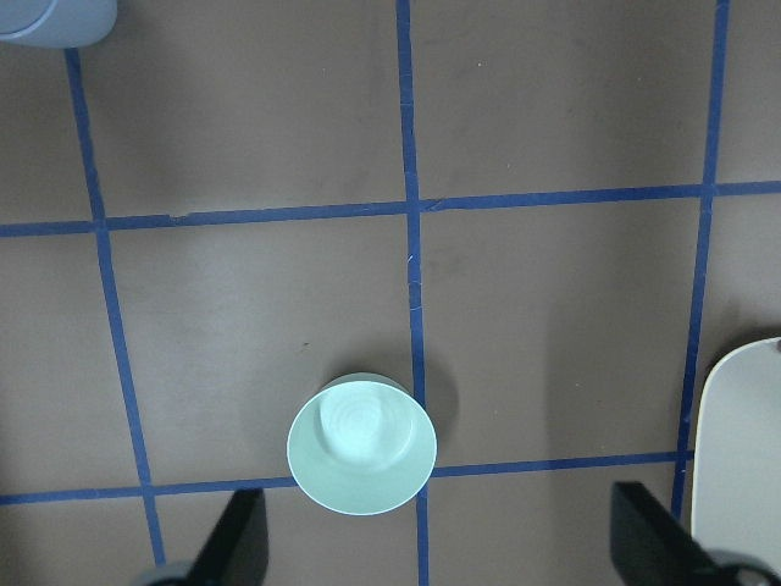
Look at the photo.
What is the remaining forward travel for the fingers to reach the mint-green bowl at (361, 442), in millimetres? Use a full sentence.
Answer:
The axial distance from the jaws to the mint-green bowl at (361, 442) is 327 millimetres.
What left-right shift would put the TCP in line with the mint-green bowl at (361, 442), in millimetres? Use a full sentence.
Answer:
Centering the tool tip on the mint-green bowl at (361, 442) calls for a sideways translation of 40 millimetres to the left.
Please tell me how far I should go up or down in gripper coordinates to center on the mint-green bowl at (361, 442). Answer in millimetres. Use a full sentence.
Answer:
For the arm to point straight at the mint-green bowl at (361, 442), its up/down shift in the tool frame is 110 millimetres down.
